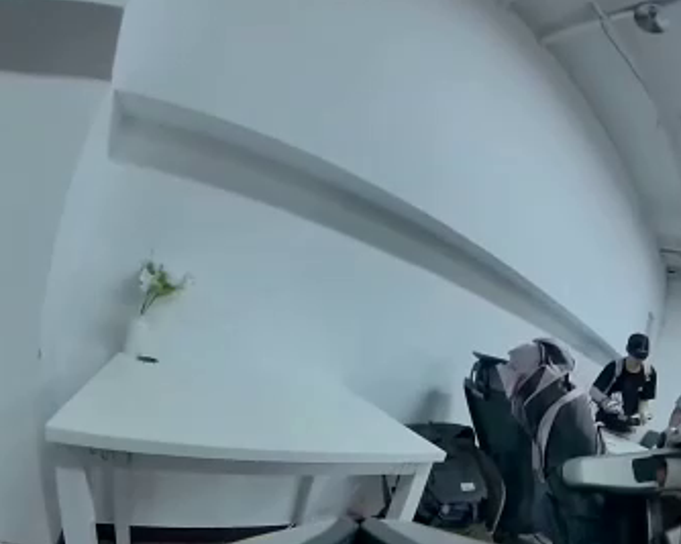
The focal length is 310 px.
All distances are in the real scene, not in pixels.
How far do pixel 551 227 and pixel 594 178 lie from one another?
31.97 inches

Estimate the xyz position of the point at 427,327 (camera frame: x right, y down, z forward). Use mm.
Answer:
(386, 234, 1325)

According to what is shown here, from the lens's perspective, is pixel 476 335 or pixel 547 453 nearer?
pixel 547 453

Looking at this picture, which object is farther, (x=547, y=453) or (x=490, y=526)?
(x=490, y=526)

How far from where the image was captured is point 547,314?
1.763m

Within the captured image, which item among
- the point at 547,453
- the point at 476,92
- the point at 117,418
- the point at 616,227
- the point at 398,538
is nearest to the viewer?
the point at 398,538

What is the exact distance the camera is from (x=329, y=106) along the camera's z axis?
1008mm

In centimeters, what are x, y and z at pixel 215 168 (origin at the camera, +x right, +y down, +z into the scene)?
(-39.8, -34.8, 99.2)

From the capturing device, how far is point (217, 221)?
98.8 centimetres

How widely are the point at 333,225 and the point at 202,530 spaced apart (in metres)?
1.299

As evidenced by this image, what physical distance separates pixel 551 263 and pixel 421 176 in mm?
971

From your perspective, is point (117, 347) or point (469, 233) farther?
point (469, 233)

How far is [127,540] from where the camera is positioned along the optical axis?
0.706 meters

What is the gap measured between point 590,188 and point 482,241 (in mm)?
1292

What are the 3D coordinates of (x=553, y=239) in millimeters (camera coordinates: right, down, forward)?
(1162, -241, 1545)

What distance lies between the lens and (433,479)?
0.913m

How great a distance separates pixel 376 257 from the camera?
1.227 metres

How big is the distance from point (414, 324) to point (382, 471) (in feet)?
2.618

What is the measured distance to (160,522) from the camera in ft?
2.633

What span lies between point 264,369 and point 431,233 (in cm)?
88.5

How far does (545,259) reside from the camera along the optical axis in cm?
149.8

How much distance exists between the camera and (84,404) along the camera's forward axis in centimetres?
40.9

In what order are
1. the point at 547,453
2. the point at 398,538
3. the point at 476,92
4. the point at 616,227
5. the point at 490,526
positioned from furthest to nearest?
the point at 616,227 → the point at 476,92 → the point at 490,526 → the point at 547,453 → the point at 398,538
